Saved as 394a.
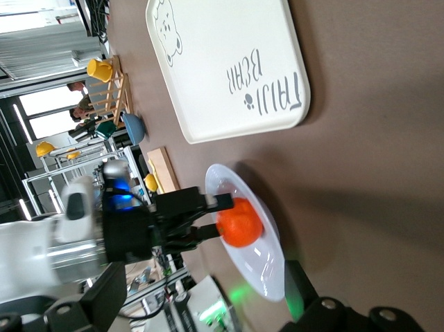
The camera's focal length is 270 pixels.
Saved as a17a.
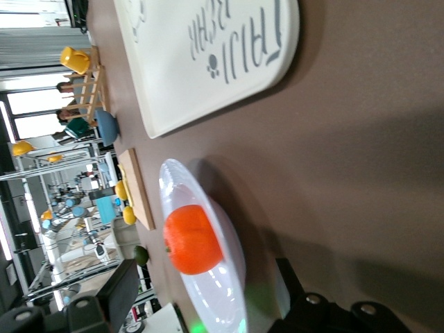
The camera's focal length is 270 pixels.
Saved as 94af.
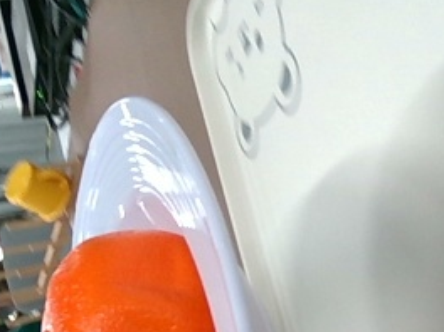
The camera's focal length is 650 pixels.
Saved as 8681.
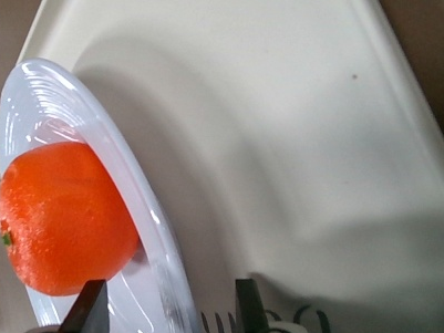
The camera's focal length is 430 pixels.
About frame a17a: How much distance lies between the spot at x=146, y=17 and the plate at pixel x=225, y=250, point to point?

About 315 mm, straight-line.

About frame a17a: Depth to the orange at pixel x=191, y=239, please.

Its depth is about 265 mm.

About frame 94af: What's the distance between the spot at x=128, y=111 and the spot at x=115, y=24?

Close to 548 mm.

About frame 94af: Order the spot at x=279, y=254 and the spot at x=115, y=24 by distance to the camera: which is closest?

Closer: the spot at x=279, y=254

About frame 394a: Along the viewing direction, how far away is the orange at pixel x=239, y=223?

371 mm from the camera.

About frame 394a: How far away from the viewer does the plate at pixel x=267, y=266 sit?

Estimated at 407 mm.

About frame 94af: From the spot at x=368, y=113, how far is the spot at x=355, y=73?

Roughly 20 mm in a straight line.

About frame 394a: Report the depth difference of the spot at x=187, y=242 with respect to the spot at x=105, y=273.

The spot at x=187, y=242 sits 246 mm further back.

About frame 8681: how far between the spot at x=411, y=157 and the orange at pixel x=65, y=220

It's about 134 mm.

